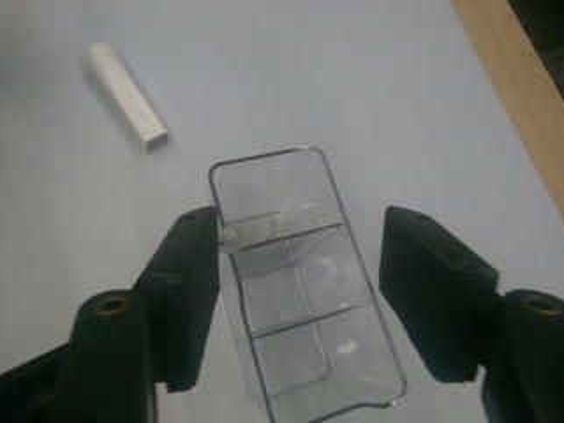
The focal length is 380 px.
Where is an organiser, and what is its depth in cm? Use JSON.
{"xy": [314, 348], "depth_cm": 26.5}
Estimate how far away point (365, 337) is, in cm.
27.3
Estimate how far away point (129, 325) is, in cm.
6.1
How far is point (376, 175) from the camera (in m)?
0.32
